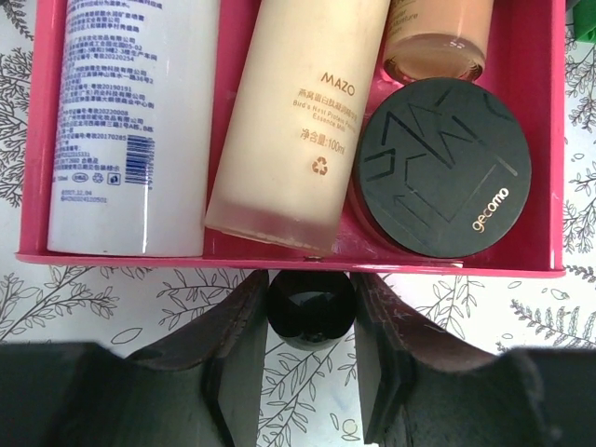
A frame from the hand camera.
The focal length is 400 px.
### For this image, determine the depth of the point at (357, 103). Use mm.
129 millimeters

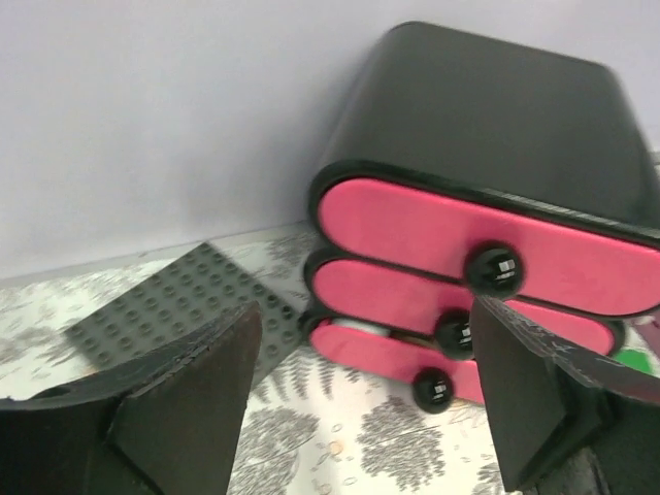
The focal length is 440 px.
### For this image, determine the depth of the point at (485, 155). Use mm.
221 millimeters

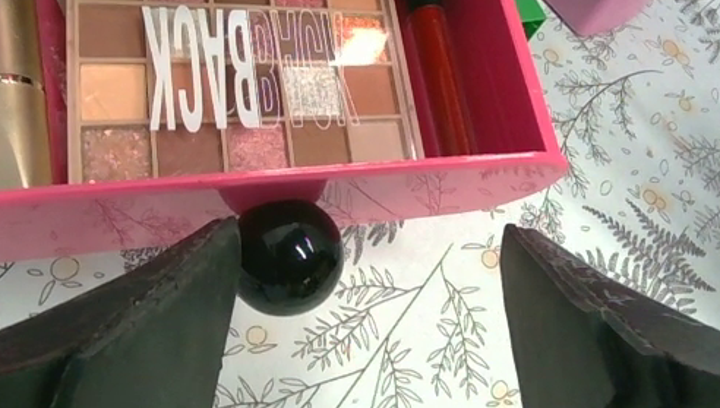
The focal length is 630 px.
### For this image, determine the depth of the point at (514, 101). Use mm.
197 millimeters

